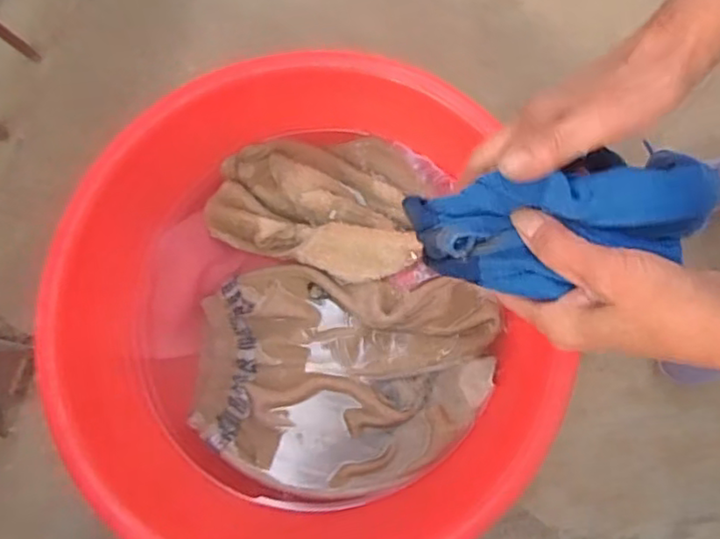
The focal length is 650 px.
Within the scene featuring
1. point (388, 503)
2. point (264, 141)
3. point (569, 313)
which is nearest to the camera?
point (569, 313)

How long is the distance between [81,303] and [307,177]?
33.8 centimetres

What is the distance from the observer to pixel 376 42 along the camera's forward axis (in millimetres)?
995

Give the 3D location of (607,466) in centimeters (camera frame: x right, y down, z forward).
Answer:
(35.4, 28.0, 94.4)

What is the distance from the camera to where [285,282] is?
92.6 cm

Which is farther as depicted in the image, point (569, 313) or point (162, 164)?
point (162, 164)

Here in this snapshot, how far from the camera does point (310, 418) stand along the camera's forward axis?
2.981 feet

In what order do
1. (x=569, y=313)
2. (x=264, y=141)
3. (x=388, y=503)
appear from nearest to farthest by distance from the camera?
(x=569, y=313), (x=388, y=503), (x=264, y=141)

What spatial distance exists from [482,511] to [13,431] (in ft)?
2.213

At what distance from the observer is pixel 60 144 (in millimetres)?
954

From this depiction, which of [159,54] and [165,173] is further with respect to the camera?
[159,54]

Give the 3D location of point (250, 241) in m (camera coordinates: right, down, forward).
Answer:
(-0.153, -0.043, 0.938)

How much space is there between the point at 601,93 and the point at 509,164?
6.0 centimetres

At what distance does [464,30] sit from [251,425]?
66.7cm

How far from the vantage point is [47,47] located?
953 millimetres

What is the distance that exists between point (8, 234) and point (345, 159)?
47.3 cm

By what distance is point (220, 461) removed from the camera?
36.35 inches

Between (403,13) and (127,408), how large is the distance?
697 mm

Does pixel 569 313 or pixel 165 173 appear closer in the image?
pixel 569 313

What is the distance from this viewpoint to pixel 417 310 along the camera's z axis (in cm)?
91.3

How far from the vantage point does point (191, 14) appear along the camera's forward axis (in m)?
0.997

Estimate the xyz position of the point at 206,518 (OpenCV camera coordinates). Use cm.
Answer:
(-17.7, 28.6, 80.7)

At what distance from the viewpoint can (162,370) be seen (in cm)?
94.8
